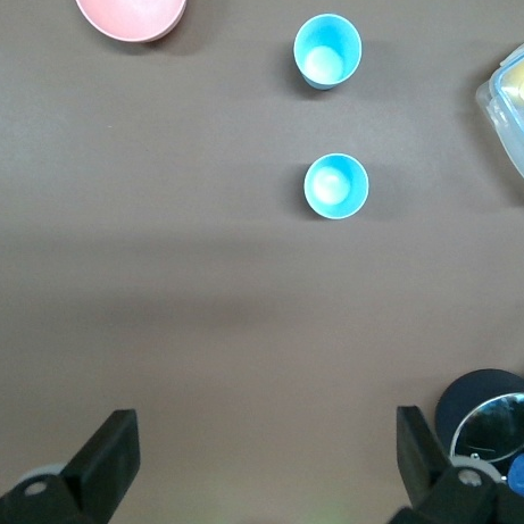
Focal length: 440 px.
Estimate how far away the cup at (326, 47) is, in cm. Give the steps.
Actual size ≈ 8.9 cm
Edges: (310, 18), (345, 80)
Size in the image = √((345 − 310)² + (80 − 18)²) = 71 px
Depth = focal length × actual size / size in the image = 440 × 8.9 / 71 = 55.2 cm
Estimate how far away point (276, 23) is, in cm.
56.7
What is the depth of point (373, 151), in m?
0.596
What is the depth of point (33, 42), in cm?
57.0
